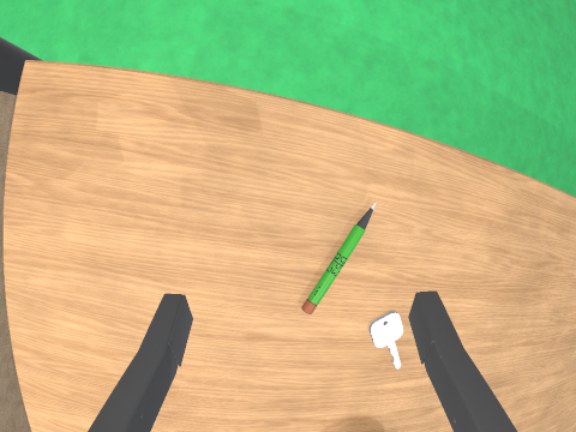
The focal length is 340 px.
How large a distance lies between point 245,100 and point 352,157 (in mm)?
82

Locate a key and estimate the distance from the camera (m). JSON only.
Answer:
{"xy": [388, 334], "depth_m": 0.260}

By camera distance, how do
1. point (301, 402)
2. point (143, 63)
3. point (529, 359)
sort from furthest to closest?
point (143, 63)
point (529, 359)
point (301, 402)

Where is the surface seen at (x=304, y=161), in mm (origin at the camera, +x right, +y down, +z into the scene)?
(11, -36, 223)

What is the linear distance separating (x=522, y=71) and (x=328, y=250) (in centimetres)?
149.4

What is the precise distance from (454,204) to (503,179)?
6.4 centimetres

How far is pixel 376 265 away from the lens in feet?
0.818

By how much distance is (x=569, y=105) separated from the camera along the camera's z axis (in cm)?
124.8

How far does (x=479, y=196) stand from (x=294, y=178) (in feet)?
0.540

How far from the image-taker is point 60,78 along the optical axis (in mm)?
178

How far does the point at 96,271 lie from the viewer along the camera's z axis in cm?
20.5

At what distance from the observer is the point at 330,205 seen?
23.3cm

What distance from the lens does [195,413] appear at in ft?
0.785

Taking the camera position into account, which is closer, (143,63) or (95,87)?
(95,87)

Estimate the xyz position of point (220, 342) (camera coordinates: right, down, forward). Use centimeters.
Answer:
(-4.9, 9.2, 23.3)

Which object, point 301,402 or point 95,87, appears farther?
point 301,402

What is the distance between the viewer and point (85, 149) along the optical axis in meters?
0.191

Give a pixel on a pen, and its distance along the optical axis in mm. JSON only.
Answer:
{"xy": [337, 263], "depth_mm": 232}

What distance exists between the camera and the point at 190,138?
8.07 inches
